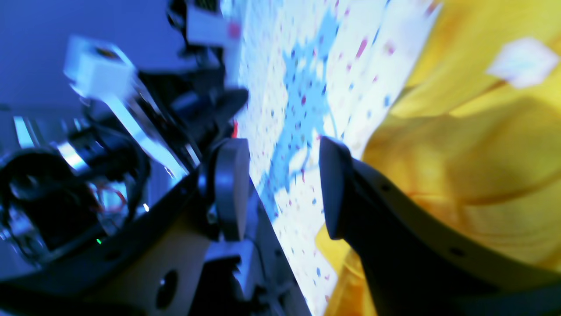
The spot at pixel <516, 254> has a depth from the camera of 117 millimeters.
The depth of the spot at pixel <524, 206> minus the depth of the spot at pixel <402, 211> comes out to 49 millimeters.
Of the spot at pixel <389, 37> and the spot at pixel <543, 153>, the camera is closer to the spot at pixel <543, 153>.
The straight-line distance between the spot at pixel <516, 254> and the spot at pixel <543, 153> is 51 millimeters.
